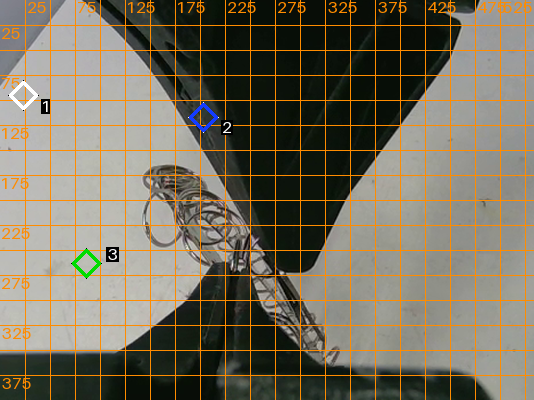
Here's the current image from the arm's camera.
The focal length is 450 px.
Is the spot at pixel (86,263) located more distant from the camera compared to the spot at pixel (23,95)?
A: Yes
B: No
B
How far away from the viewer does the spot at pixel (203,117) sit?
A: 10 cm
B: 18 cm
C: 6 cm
A
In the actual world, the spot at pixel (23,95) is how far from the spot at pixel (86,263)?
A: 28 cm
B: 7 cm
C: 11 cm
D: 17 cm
A
